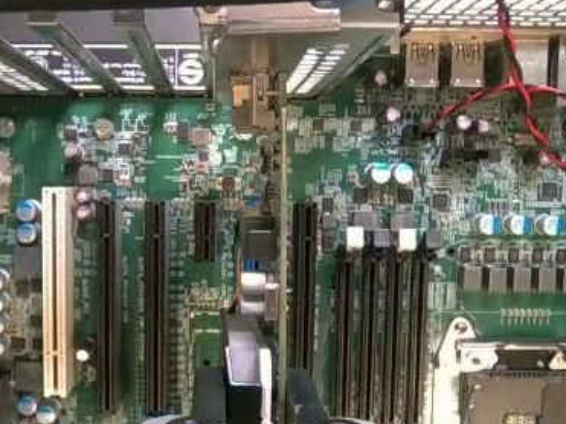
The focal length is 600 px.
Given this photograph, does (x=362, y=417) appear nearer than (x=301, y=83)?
No

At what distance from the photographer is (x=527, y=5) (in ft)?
0.643

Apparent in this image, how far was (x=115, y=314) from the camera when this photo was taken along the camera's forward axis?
24.3 cm

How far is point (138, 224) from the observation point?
0.248m

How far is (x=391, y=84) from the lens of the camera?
0.836 feet

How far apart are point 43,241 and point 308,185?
112mm

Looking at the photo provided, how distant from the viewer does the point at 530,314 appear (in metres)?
0.266

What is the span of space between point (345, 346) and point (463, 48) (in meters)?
0.128

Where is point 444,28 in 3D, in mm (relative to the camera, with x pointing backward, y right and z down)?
(-220, 56, -64)

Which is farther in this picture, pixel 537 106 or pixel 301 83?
pixel 537 106

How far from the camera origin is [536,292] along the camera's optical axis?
0.267 meters

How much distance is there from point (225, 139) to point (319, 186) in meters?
0.044

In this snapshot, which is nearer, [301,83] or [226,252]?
[301,83]

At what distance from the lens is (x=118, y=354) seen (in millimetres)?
244

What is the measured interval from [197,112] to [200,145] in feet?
0.046

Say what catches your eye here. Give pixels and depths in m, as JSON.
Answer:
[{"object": "gpu", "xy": [249, 383], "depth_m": 0.135}, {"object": "CPU socket", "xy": [520, 414], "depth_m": 0.267}]

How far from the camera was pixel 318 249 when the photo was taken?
25.6cm

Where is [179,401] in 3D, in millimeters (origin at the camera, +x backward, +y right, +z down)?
(-251, -44, 81)
